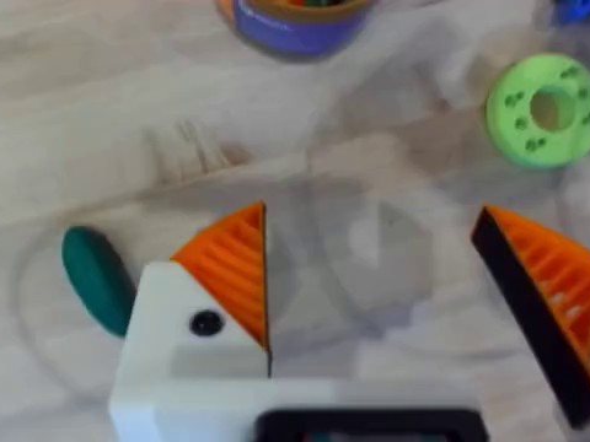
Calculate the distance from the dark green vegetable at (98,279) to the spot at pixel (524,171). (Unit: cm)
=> 35.3
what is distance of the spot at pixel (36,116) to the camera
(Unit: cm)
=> 34.3
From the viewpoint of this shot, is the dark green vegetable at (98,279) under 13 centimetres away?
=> no
